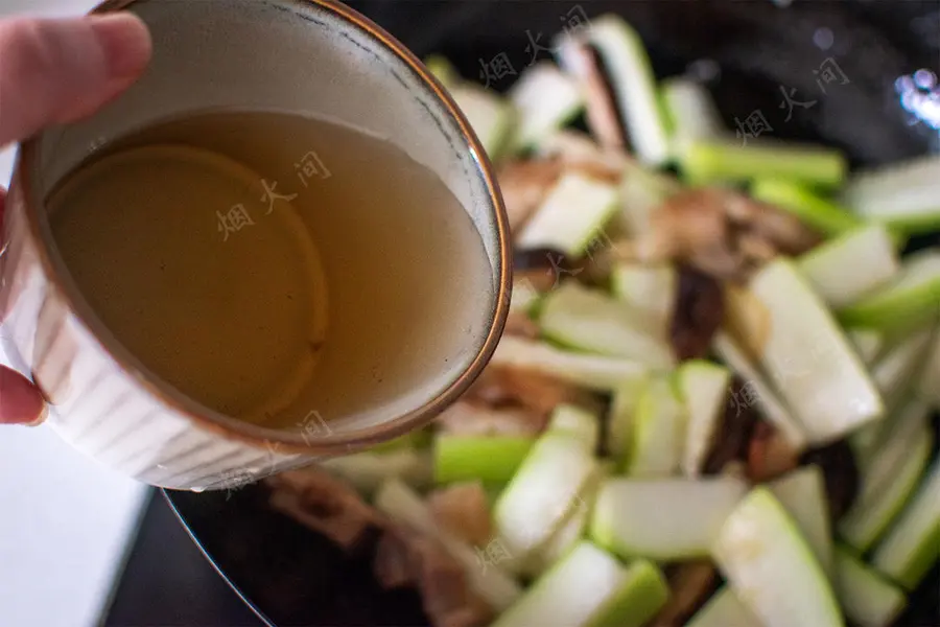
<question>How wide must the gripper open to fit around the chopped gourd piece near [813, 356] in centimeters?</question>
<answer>I'd say 2.2 centimeters.</answer>
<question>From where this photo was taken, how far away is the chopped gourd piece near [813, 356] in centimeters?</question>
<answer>The camera is 33.0 centimeters from the chopped gourd piece near [813, 356].</answer>
